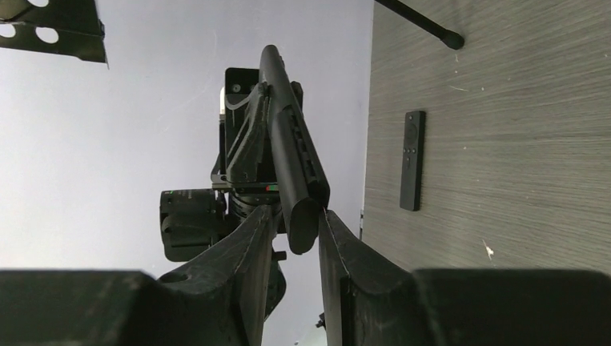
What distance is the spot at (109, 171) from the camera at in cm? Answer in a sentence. I'd estimate 64.6cm.
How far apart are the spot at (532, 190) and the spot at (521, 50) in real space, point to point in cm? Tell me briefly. Roughly 14.5cm.
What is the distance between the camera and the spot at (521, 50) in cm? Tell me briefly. Roughly 36.0cm from the viewpoint.
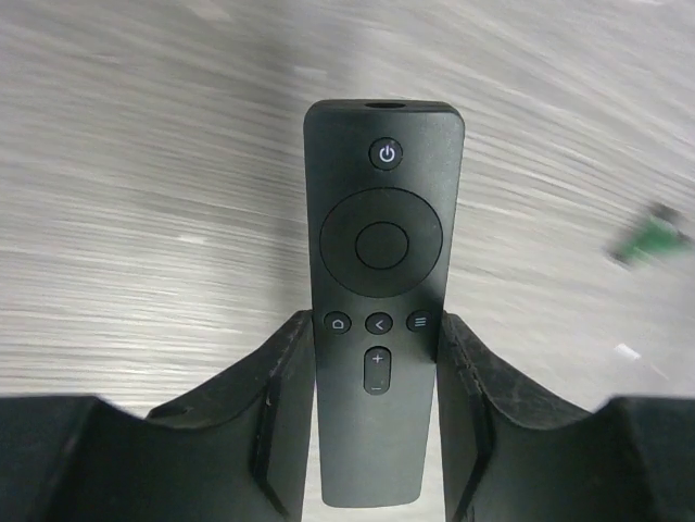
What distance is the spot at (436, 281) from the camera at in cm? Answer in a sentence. I'd estimate 12.7cm.
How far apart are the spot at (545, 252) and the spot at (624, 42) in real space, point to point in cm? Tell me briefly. Roughly 10.6cm.
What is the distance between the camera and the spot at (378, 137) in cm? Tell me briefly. Roughly 10.8cm from the viewpoint.
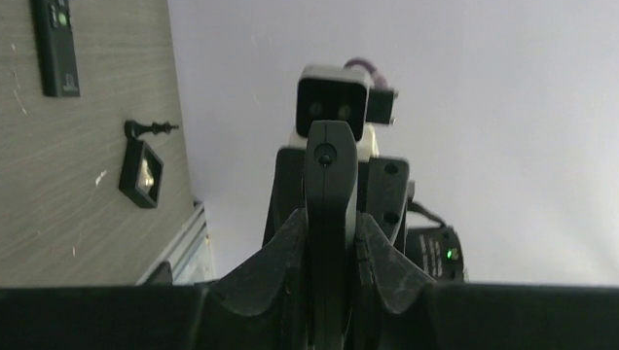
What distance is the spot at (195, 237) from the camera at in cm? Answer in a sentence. I'd estimate 78.0cm.
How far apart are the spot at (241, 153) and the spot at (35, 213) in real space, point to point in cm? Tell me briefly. Roughly 44.3cm.
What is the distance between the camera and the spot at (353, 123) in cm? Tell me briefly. Roughly 26.1cm from the viewpoint.
